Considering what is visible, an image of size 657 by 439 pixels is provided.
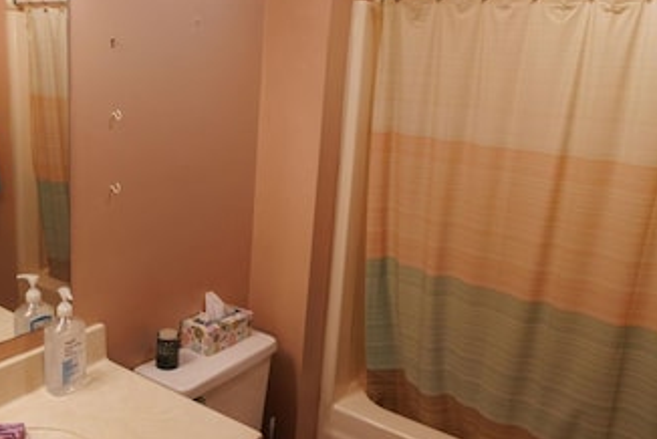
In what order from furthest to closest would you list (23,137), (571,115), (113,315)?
1. (571,115)
2. (113,315)
3. (23,137)

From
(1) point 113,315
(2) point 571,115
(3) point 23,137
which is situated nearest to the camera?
(3) point 23,137

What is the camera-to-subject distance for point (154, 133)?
5.21ft

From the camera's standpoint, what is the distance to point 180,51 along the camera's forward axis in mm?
1623

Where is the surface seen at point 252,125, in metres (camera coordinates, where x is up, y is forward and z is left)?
(0.33, 2.01, 0.27)

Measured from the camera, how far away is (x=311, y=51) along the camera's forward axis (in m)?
1.92

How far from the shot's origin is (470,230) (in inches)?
82.0

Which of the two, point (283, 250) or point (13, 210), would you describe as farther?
point (283, 250)

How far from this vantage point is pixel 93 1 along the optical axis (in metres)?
1.34

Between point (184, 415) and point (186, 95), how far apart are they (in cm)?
90

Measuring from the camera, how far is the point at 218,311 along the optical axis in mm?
1935

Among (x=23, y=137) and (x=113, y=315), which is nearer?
(x=23, y=137)

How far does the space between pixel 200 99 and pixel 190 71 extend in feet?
0.31

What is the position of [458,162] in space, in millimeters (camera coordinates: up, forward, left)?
(196, 2064, -418)

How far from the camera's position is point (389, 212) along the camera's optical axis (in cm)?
218

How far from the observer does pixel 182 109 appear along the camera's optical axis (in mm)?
1671

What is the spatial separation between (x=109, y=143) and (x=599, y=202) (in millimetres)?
1443

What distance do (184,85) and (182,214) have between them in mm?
389

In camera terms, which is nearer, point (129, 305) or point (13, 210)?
point (13, 210)

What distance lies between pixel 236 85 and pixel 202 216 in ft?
1.46

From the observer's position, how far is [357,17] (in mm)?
2003

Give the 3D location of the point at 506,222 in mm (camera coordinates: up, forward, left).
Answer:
(-6, 2036, -563)

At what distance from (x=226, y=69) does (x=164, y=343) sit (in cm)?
87
